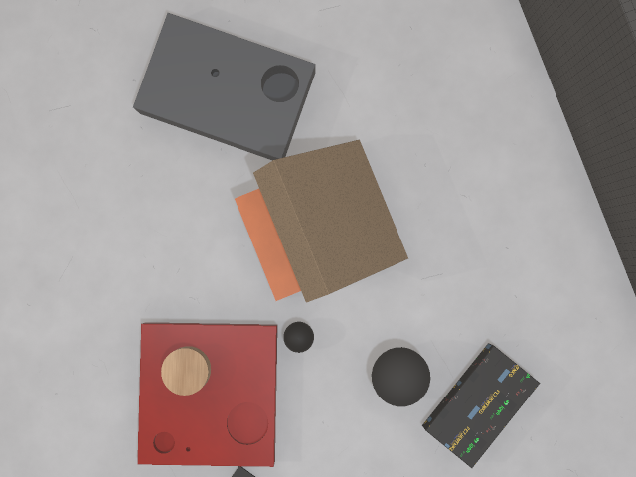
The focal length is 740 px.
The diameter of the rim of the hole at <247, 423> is 0.048m.
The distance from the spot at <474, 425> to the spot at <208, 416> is 0.304m.
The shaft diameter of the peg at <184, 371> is 0.052m.
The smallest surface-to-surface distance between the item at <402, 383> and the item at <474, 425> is 0.027m.
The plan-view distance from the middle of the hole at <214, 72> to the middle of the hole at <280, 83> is 0.076m.
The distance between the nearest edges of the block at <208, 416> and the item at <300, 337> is 0.008m.
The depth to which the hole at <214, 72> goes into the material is 0.012m.
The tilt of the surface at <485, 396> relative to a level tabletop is 0 deg.
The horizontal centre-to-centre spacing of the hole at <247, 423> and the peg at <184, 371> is 0.092m.
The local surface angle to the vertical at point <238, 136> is 89 deg.
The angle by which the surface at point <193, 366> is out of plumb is 90 deg.
